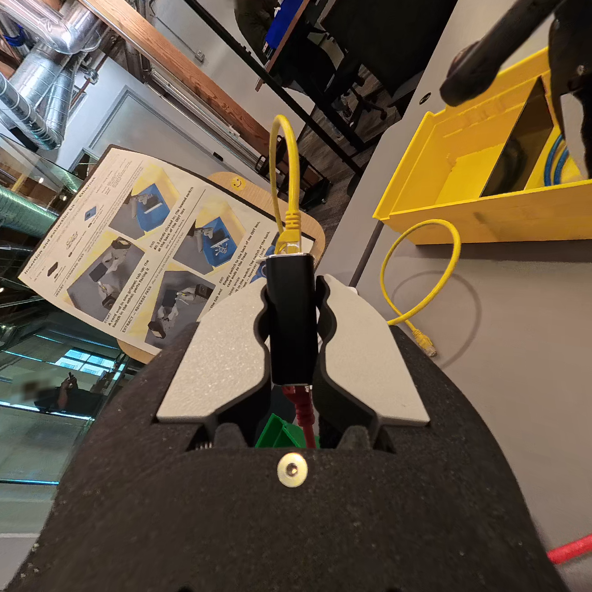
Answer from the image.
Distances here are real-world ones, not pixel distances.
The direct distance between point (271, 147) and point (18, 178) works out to 477 centimeters.
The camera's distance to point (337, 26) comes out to 104 centimeters.
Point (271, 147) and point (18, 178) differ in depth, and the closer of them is point (271, 147).
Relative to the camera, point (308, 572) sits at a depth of 4 centimeters.
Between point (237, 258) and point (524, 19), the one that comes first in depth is point (524, 19).
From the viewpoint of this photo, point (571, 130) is 22 centimeters away.
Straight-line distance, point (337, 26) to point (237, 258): 126 centimeters.
